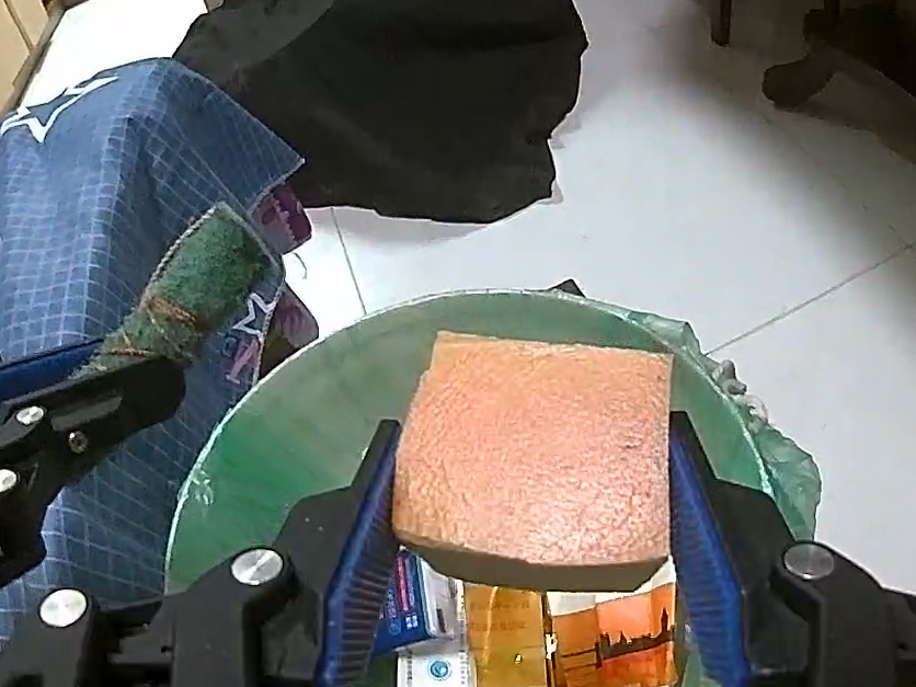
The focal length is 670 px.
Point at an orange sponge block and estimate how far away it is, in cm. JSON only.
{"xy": [531, 464], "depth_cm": 10.2}
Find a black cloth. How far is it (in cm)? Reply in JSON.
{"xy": [398, 44], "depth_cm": 109.0}
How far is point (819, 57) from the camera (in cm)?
108.2
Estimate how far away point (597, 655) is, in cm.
27.3
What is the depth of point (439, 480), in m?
0.10
